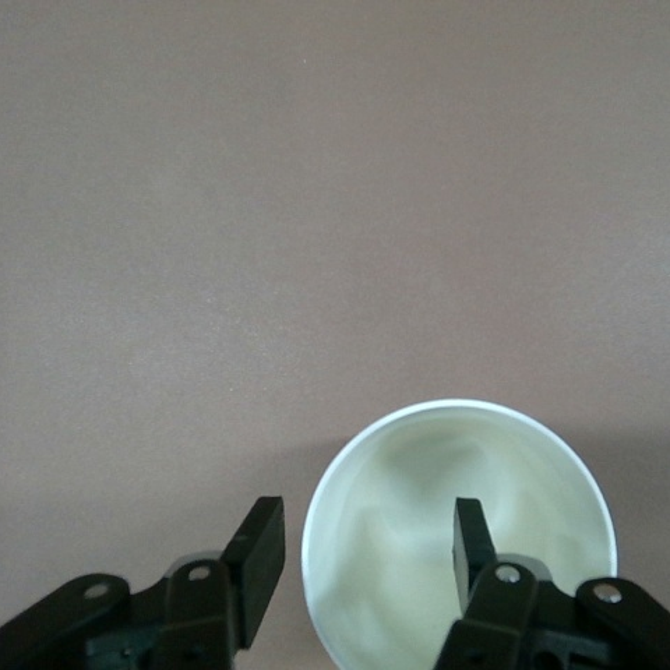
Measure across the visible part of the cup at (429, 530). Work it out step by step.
Real span ~ 8.6 cm
Edges: (305, 592), (578, 457)
Span in pixels = sqrt((578 - 305)**2 + (592 - 457)**2) = 305 px
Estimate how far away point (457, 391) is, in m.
0.22
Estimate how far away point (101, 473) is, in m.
0.21
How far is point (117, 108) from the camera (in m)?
0.23
